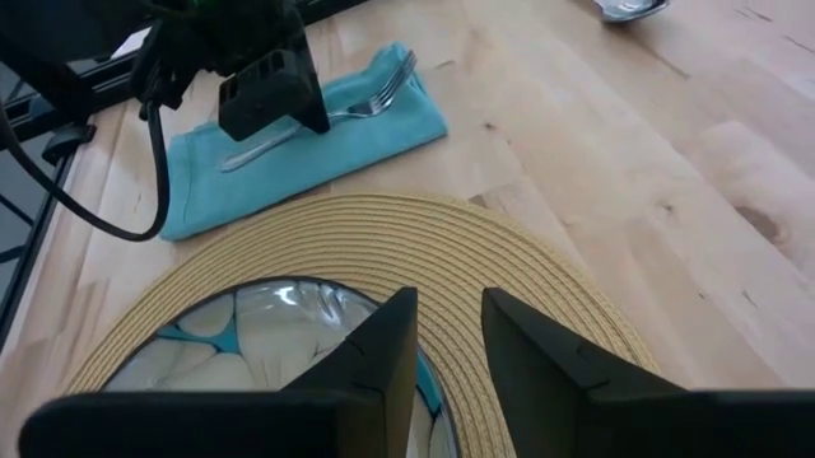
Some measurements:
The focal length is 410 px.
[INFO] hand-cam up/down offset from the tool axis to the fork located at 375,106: 3.3 centimetres up
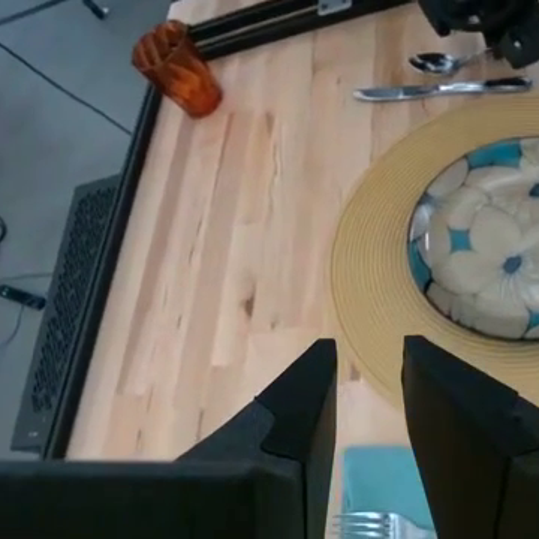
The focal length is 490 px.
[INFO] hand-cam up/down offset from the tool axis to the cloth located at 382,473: 25.4 centimetres down
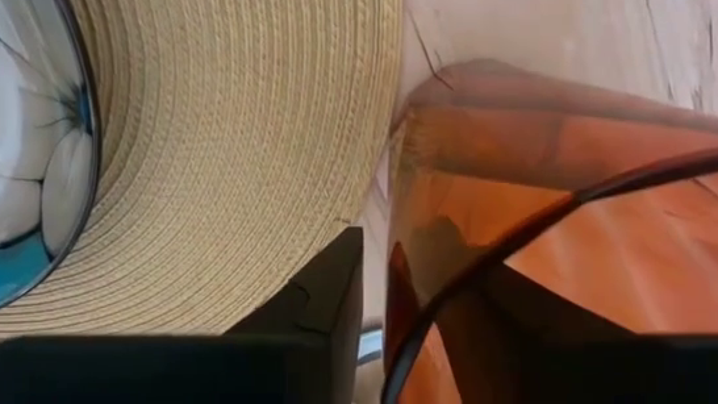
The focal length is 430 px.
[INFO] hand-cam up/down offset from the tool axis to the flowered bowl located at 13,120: 2.0 centimetres up
